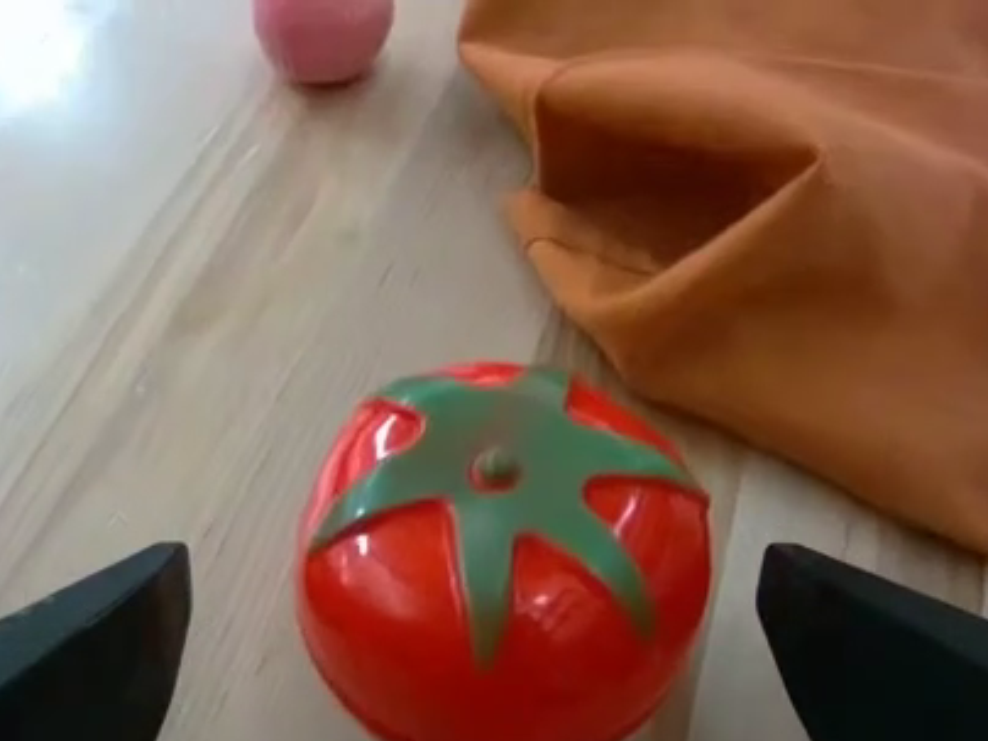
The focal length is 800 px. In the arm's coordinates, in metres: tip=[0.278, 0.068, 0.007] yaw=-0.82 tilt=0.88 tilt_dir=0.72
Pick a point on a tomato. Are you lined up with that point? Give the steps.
Tomato: at (505, 568)
Where the gripper would land if lowered vertically: (493, 585)
Offset right in the image ≈ -0.002 m
Offset up in the image ≈ -0.006 m (measured parallel to the ground, though from here the point appears above the landing spot)
Image right, in the arm's axes = (cos(yaw), sin(yaw)) = (cos(-0.82), sin(-0.82)) = (0.682, -0.731)
Image up, in the arm's axes = (-sin(yaw), cos(yaw)) = (0.731, 0.682)
Move = offset right × image right + offset up × image up = -0.002 × (0.682, -0.731) + (-0.006) × (0.731, 0.682) = (-0.006, -0.003) m
Goal = tip + move = (0.278, 0.068) + (-0.006, -0.003) = (0.272, 0.065) m
Length of the move = √((-0.006)² + (-0.003)²) = 0.007 m
Lined up (within 0.02 m)? 0.007 < 0.02, so yes
